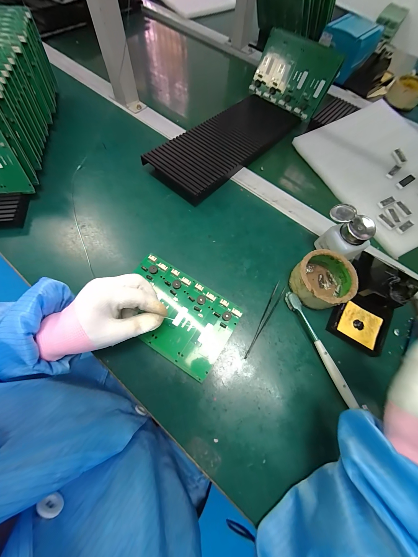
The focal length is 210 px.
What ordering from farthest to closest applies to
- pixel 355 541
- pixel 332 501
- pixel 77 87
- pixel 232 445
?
pixel 77 87 → pixel 232 445 → pixel 332 501 → pixel 355 541

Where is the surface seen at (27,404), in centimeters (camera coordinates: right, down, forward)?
(-18.0, 12.5, 20.5)

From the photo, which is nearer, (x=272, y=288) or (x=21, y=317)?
(x=21, y=317)

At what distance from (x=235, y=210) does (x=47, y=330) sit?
0.34 m

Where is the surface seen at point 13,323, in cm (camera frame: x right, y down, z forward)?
(-18.9, 4.3, 20.0)

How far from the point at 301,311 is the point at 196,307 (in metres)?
0.16

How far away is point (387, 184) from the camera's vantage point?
16.71 inches

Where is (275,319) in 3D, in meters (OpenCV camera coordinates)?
(0.103, 0.064, 0.322)

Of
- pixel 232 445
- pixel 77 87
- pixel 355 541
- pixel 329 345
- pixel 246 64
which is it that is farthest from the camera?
pixel 246 64

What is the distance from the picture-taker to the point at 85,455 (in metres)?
0.17

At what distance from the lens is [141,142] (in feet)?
1.50

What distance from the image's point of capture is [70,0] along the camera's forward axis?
0.62 m

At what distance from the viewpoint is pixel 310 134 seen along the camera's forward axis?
0.46 metres

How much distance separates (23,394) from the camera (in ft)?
0.68

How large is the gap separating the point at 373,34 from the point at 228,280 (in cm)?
75.6

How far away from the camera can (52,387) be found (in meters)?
0.23

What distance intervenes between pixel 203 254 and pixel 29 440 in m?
0.30

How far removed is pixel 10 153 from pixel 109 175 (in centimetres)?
14.9

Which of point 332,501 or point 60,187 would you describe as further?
point 60,187

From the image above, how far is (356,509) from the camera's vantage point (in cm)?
18.1

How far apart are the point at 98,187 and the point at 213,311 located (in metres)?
0.34

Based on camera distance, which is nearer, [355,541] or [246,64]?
[355,541]

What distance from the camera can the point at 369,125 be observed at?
1.537ft
